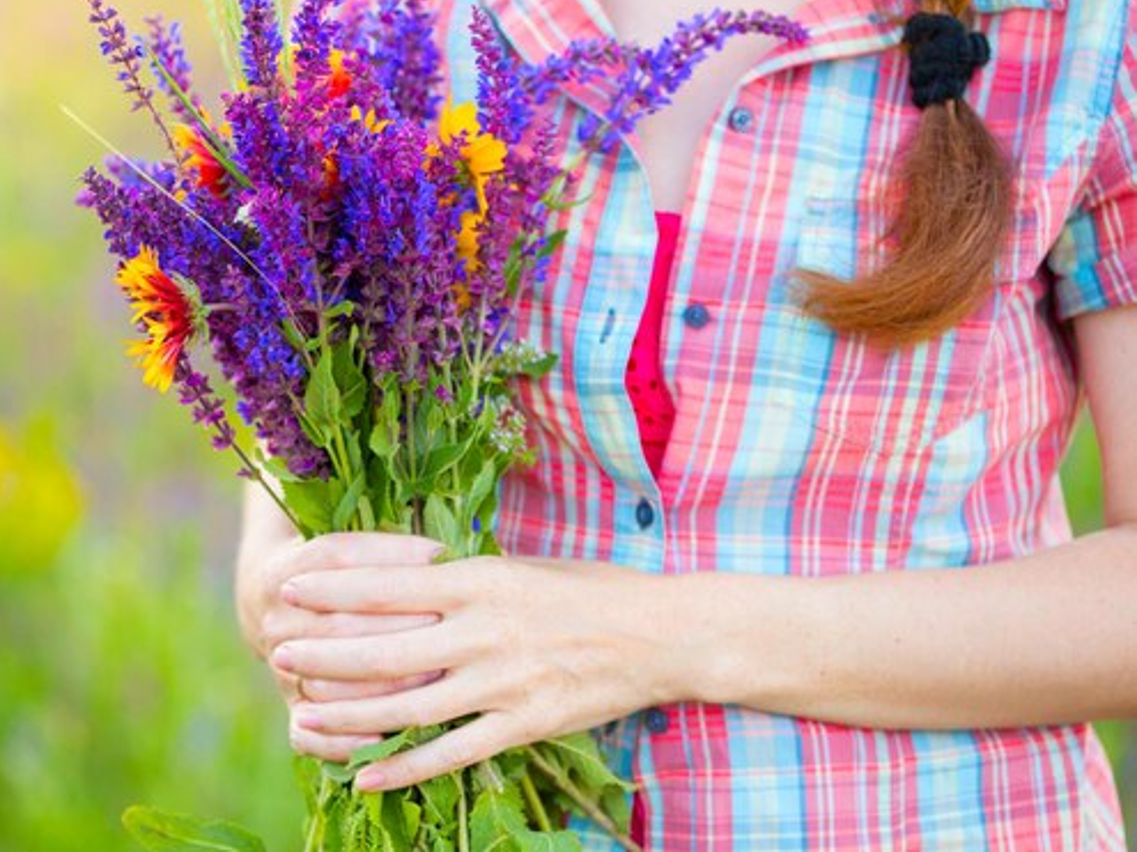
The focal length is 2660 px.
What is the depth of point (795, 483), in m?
1.154
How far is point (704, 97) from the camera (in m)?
1.204
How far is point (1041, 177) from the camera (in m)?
1.140
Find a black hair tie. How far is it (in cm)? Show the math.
Location: (942, 56)
Opposite edges: (936, 102), (947, 14)
Size in the image = √((947 − 936)² + (102 − 14)²) = 89 px
True size ≈ 3.8 cm
Depth = focal length × true size / size in the image = 2660 × 3.8 / 89 = 113.6 cm
